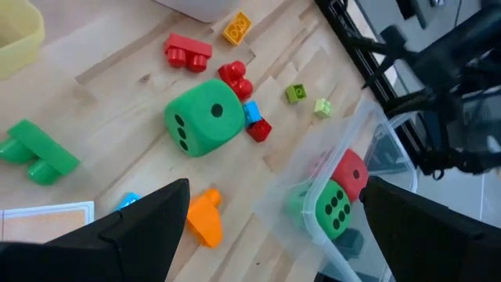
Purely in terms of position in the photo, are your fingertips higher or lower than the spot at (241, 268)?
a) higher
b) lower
a
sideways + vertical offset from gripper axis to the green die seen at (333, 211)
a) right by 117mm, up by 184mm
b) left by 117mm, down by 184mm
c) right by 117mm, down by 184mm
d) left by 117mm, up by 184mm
c
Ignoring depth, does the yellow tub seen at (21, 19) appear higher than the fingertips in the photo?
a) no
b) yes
b
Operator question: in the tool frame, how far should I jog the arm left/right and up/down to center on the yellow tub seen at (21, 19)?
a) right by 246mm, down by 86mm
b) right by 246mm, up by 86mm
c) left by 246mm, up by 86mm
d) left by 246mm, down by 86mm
c
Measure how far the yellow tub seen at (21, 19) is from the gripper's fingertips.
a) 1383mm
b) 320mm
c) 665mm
b
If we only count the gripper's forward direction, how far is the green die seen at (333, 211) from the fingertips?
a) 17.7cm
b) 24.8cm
b
